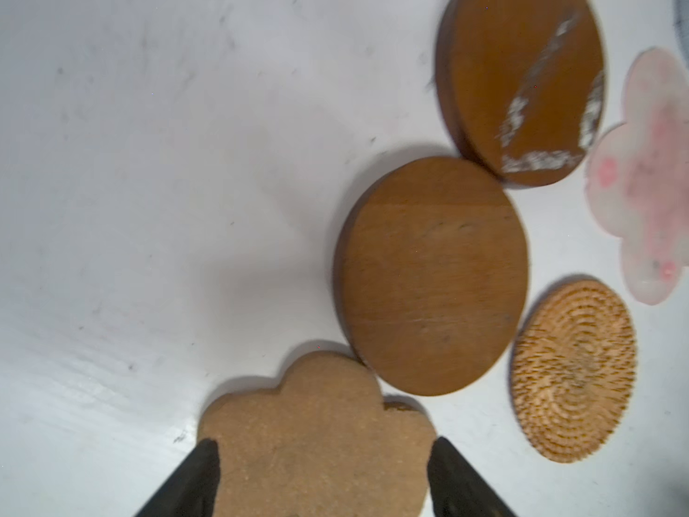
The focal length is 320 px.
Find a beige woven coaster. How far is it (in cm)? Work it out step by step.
Location: (576, 350)
Opposite edges: (562, 462), (583, 280)
Size in pixels = √((583 − 562)² + (462 − 280)²) = 183 px
Physical size ≈ 10.6 cm
Depth = focal length × physical size ÷ size in pixels = 320 × 10.6 ÷ 183 = 18.5 cm
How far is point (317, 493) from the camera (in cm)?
14.7
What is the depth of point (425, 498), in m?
0.165
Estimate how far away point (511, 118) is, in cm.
15.8
